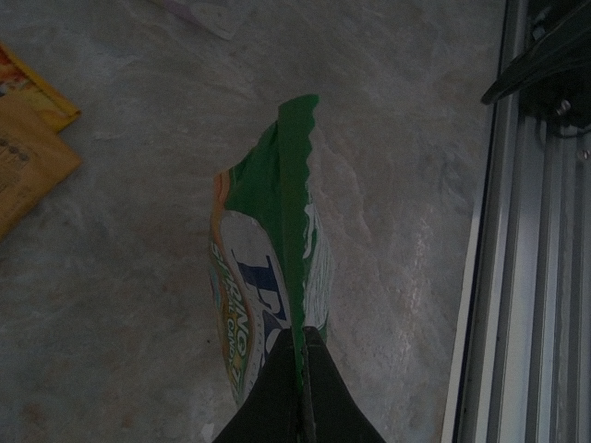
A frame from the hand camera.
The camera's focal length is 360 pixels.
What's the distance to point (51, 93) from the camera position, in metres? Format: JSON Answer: {"estimate_m": 0.287}
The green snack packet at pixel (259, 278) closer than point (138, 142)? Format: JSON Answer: {"estimate": true}
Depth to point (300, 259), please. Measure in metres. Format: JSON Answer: {"estimate_m": 0.085}
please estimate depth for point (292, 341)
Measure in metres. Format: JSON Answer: {"estimate_m": 0.083}
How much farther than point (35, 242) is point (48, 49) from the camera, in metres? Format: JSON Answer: {"estimate_m": 0.048}
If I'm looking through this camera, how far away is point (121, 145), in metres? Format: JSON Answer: {"estimate_m": 0.302}
